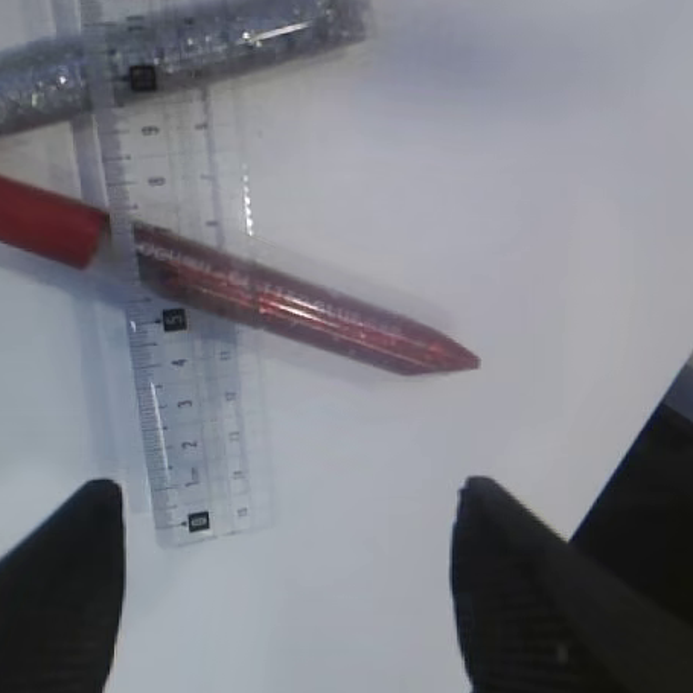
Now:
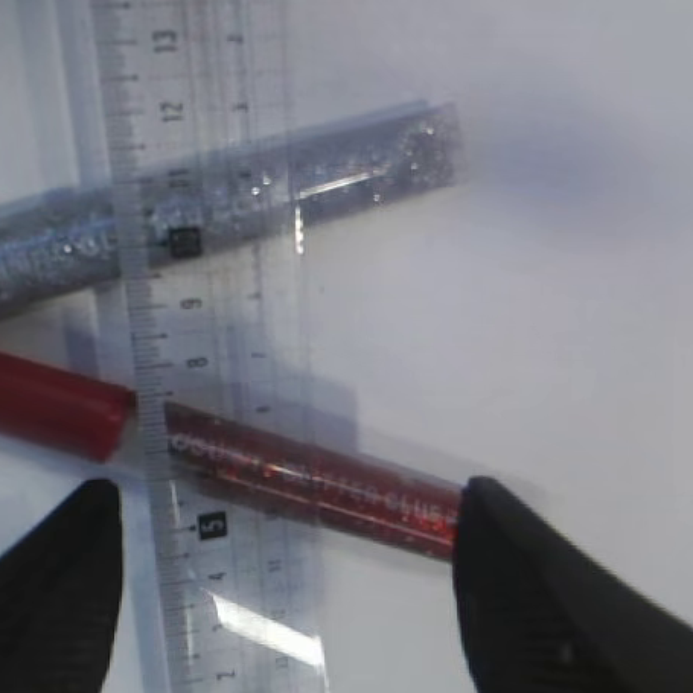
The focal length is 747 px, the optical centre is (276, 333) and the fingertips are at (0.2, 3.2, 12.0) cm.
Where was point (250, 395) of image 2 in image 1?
[200, 211]
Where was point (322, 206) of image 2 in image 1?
[254, 54]
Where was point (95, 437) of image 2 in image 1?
[76, 248]
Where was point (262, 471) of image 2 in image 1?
[213, 275]
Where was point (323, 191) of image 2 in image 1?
[256, 39]
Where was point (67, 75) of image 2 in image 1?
out of view
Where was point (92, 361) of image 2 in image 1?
[71, 188]
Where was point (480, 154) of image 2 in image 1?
[384, 18]
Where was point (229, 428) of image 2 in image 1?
[184, 241]
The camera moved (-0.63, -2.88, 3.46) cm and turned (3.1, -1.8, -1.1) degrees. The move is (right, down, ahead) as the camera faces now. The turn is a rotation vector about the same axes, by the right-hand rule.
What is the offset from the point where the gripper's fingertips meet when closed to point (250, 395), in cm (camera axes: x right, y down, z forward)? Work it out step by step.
In image 1: (200, 211)
Lens distortion: small
Corrected for the turn = (200, 211) rotated by (-3.1, 1.8, 1.1) degrees = (226, 251)
Disparity in y = 251 - 395 = -144 px
Pixels from centre = 251 - 333 = -82 px
Depth = (focal length · move down - pixels from centre · move ahead) / disparity = (747 · (-2.88) - (-82) · 3.46) / (-144) = (-2151.36 - (-283.72)) / (-144) = -1867.64 / (-144) = 13.0 cm
Right of the camera = (x - centre x) · depth / focal length = (250 - 276) · 13.0 / 747 = -0.5 cm
Down from the camera = (y - centre y) · depth / focal length = (395 - 333) · 13.0 / 747 = 1.1 cm
From the fingertips = (right, down, depth) - fingertips = (-0.5, 1.1, 13.0) - (0.2, 3.2, 12.0) = (-0.7, -2.1, 1.0) cm
Between the fingers? no
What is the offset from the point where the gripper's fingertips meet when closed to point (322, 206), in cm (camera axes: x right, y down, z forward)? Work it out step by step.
In image 1: (254, 54)
Lens distortion: small
Corrected for the turn = (254, 54) rotated by (-3.1, 1.8, 1.1) degrees = (283, 99)
Disparity in y = 99 - 206 = -107 px
Pixels from centre = 99 - 333 = -234 px
Depth = (focal length · move down - pixels from centre · move ahead) / disparity = (747 · (-2.88) - (-234) · 3.46) / (-107) = (-2151.36 - (-809.64)) / (-107) = -1341.72 / (-107) = 12.5 cm
Right of the camera = (x - centre x) · depth / focal length = (322 - 276) · 12.5 / 747 = 0.8 cm
Down from the camera = (y - centre y) · depth / focal length = (206 - 333) · 12.5 / 747 = -2.1 cm
From the fingertips = (right, down, depth) - fingertips = (0.8, -2.1, 12.5) - (0.2, 3.2, 12.0) = (0.6, -5.3, 0.5) cm
Between the fingers? no
